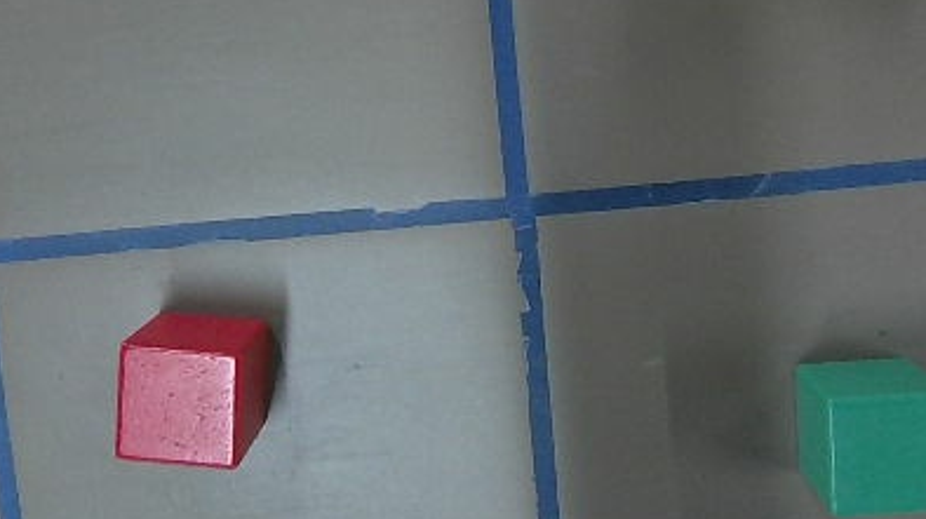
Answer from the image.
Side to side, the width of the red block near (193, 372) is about 6cm.
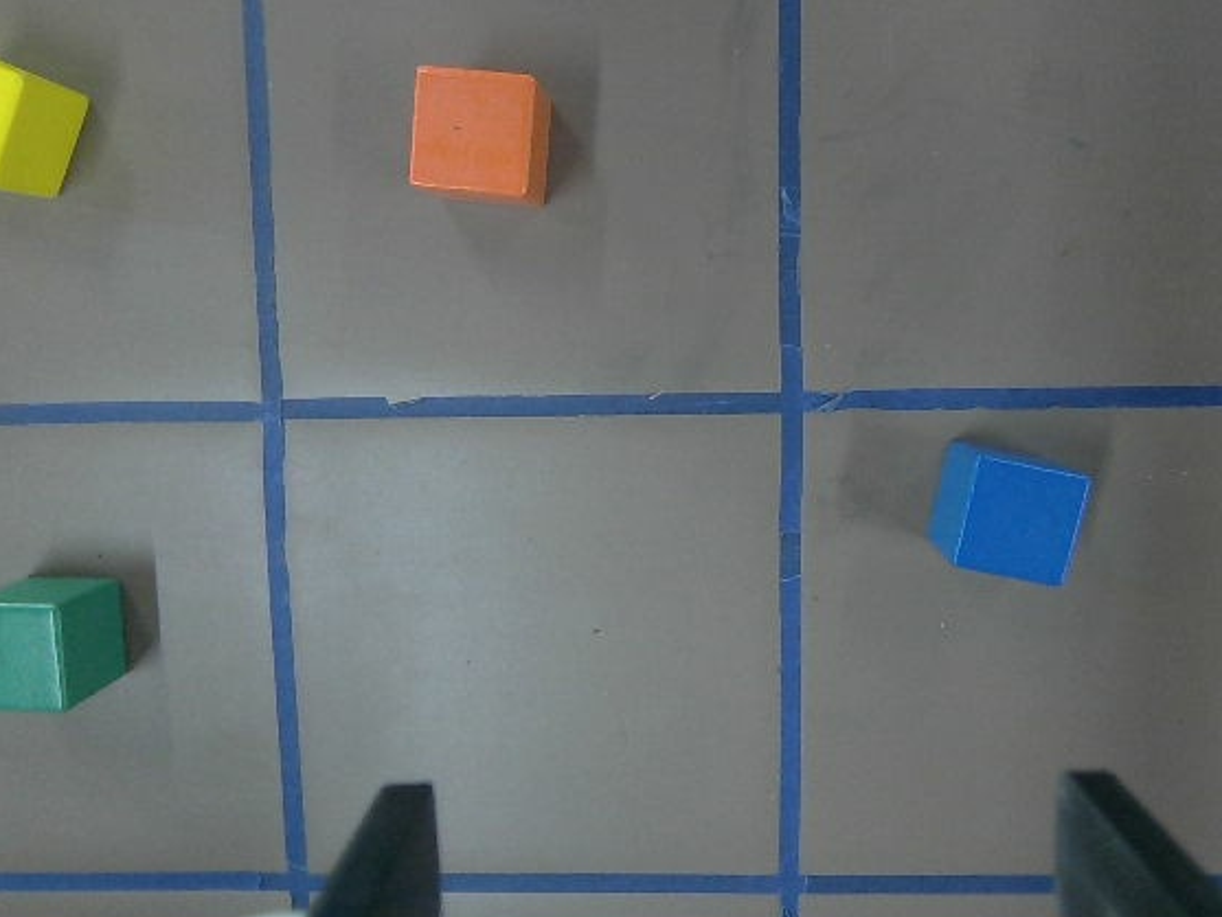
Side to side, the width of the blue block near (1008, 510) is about 6cm.
